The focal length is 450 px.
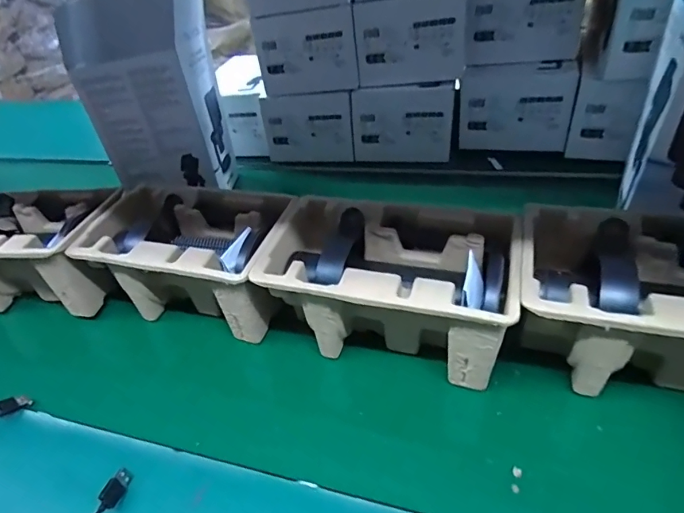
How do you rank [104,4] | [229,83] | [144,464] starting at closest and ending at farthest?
[144,464], [104,4], [229,83]

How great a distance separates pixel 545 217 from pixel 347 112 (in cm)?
37.6

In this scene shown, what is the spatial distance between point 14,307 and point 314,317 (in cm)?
43.0

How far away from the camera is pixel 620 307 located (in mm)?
362

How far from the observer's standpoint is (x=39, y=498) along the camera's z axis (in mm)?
373

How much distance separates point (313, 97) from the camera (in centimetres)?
70.6

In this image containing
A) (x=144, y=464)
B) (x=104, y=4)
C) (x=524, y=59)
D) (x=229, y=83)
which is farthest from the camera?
(x=229, y=83)

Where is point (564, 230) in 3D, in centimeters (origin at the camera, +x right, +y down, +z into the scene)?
(19.7, -2.3, 42.3)

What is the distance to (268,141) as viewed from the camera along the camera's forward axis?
2.505 feet

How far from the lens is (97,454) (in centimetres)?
39.6

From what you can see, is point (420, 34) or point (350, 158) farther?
point (350, 158)

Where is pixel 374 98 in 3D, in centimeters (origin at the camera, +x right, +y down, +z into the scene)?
(4.7, -23.7, 68.7)

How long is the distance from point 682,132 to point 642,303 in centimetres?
20.7

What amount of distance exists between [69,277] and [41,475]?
20.3 centimetres

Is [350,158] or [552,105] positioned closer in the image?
[552,105]

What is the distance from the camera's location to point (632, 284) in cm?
36.6

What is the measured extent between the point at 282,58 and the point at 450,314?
1.620ft

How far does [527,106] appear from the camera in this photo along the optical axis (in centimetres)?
67.3

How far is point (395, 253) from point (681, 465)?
296 millimetres

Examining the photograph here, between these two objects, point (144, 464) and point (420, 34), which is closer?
point (144, 464)

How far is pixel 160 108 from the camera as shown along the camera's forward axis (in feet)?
1.952

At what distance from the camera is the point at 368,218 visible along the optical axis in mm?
459

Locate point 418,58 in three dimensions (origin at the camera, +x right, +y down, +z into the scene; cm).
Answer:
(10.7, -28.4, 66.3)
